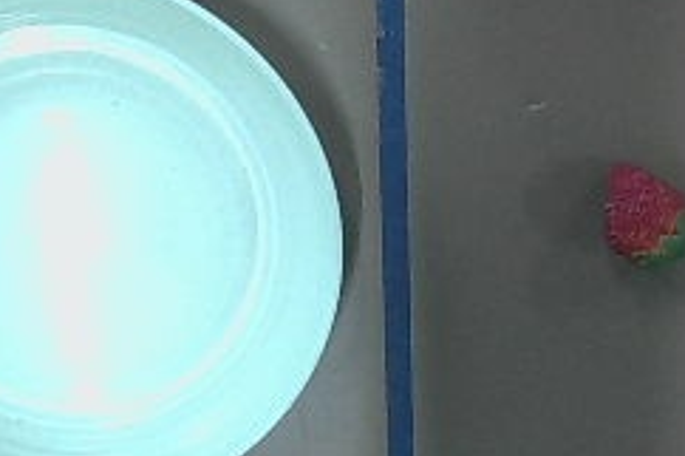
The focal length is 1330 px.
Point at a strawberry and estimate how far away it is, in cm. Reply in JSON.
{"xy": [649, 213], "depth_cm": 45.2}
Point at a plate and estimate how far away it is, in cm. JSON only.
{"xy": [63, 233], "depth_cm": 47.9}
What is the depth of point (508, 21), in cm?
46.3
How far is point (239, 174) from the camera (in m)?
0.47
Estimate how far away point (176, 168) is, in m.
0.47
